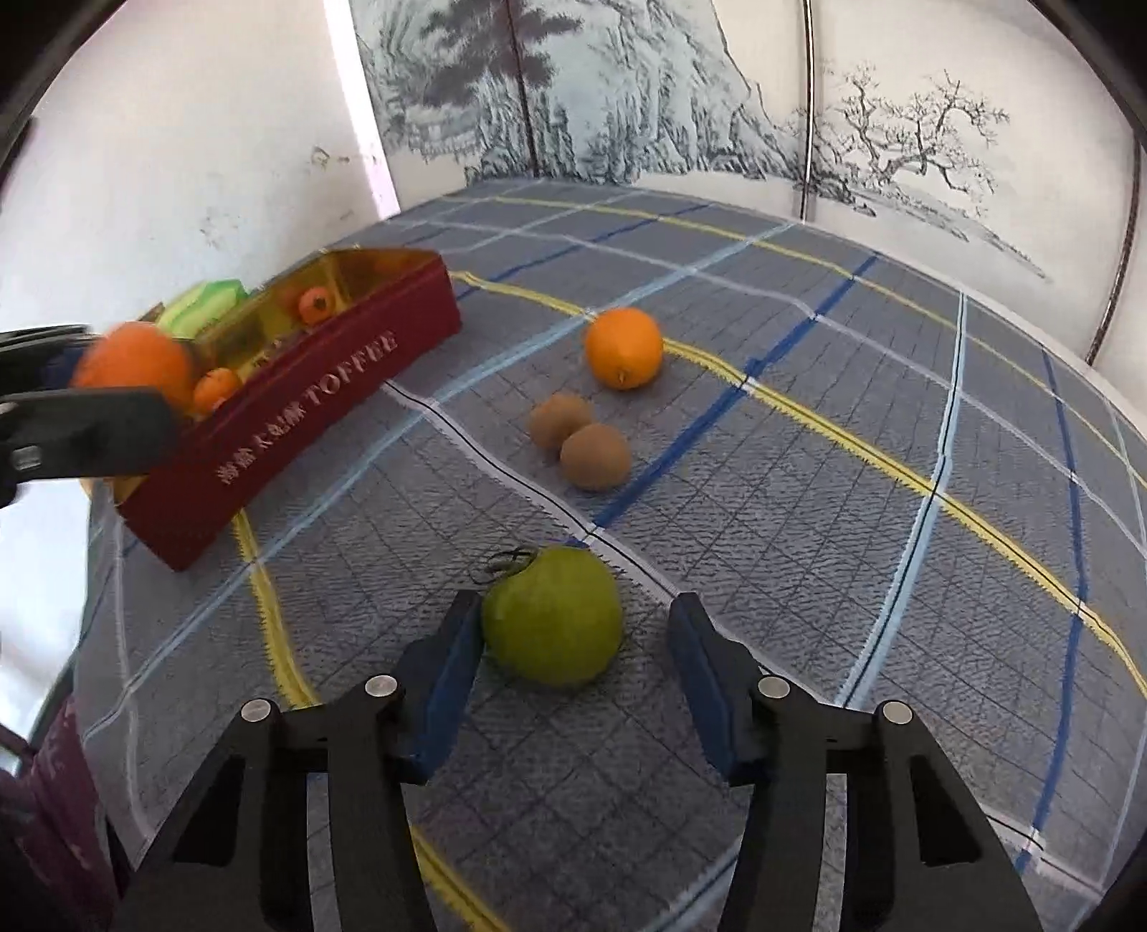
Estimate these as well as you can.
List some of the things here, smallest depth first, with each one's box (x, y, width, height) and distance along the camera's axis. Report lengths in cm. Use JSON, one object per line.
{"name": "light green object", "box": [482, 546, 141, 141], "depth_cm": 10.2}
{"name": "brown longan fruit", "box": [561, 423, 71, 69], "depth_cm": 15.3}
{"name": "brown longan fruit", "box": [528, 392, 66, 62], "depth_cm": 16.5}
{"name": "red toffee box", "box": [116, 249, 344, 322], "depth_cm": 21.2}

